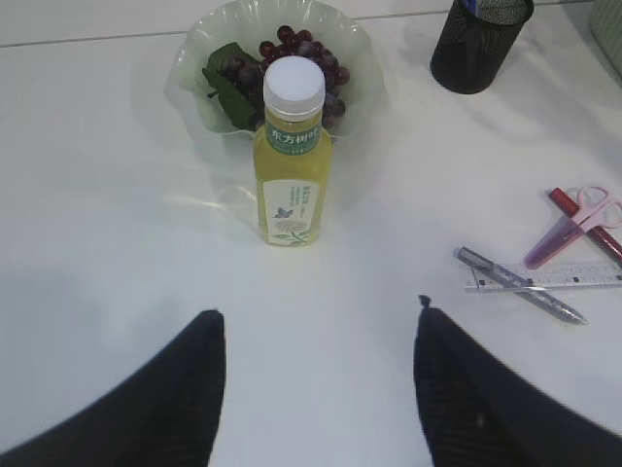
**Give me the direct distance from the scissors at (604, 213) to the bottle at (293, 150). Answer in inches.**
They're about 14.4 inches apart.

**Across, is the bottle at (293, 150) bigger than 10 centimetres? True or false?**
false

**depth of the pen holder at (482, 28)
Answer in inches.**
That's 19.7 inches.

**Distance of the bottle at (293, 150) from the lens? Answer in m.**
0.342 metres, roughly.

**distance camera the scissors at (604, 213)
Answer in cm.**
51.0 centimetres or so.

